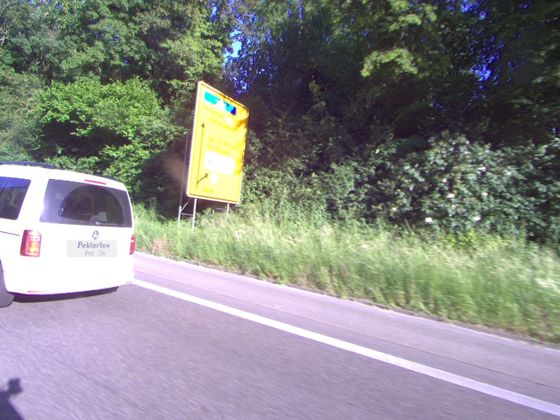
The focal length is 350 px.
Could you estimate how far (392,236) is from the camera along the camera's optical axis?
11858 millimetres

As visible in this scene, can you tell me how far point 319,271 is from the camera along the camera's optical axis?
8.21 m

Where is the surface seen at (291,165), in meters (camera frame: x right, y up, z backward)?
(0.49, 1.84, -14.83)

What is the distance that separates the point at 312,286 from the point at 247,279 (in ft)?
5.63

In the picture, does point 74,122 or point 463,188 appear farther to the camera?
point 74,122

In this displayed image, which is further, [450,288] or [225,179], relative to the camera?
[225,179]

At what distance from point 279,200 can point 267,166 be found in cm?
234

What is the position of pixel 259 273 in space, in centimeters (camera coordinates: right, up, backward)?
(-53, -157, -880)

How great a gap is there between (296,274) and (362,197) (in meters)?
5.13

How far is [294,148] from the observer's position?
15.0 m

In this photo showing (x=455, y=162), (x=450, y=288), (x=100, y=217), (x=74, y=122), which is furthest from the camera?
(x=74, y=122)

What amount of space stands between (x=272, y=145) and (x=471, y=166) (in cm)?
785

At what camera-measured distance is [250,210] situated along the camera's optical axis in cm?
1281

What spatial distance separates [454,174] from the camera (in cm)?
1124

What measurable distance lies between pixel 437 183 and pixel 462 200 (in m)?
0.86

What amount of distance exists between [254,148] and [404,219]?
737 centimetres

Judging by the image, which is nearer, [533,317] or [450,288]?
[533,317]

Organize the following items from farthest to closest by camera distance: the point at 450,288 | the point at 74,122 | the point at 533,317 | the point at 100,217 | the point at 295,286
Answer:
the point at 74,122 → the point at 295,286 → the point at 450,288 → the point at 533,317 → the point at 100,217

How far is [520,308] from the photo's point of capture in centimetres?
667

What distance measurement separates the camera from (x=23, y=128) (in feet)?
68.3

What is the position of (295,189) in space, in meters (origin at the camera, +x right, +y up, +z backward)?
(0.64, 0.83, -14.43)

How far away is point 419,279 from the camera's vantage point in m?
7.53

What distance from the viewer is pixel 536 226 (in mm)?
10124
